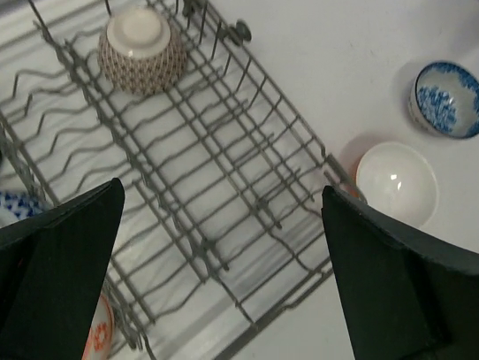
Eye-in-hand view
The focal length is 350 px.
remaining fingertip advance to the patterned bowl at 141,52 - 0.266 meters.
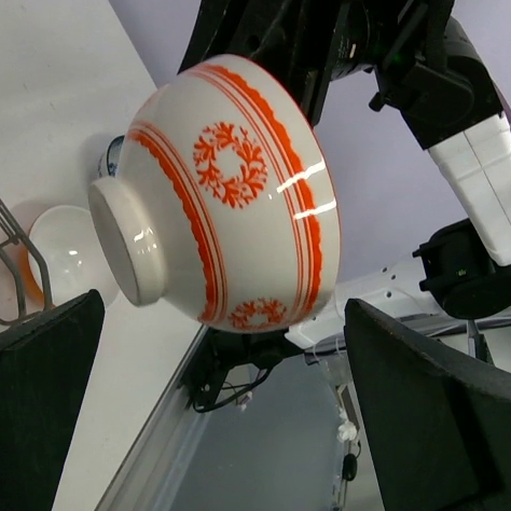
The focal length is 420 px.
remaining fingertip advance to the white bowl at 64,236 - 0.226 meters.
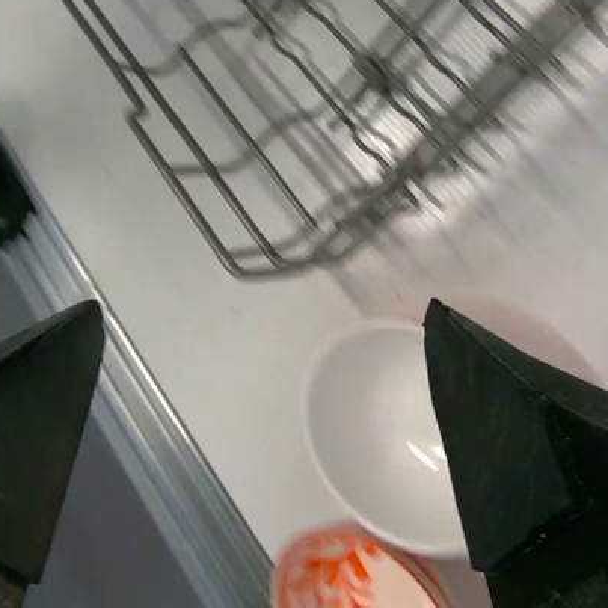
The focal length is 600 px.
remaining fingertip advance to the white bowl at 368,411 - 0.063 meters.
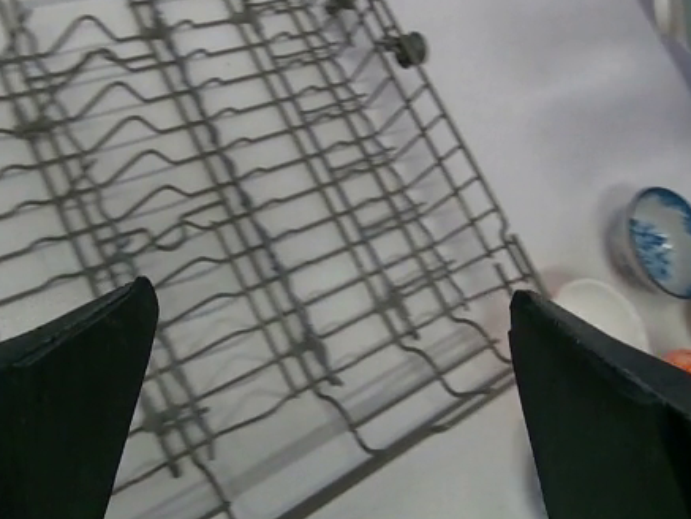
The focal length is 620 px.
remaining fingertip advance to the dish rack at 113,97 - 0.308 meters.
